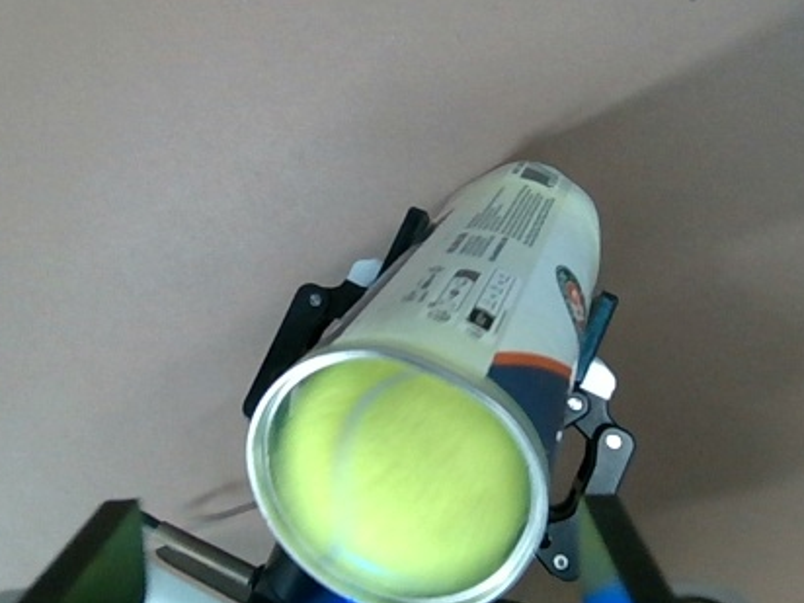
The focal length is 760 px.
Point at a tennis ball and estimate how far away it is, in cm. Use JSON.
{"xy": [401, 477], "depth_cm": 17.7}
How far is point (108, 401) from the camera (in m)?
0.476
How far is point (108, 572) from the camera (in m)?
0.131
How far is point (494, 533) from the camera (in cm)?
17.2
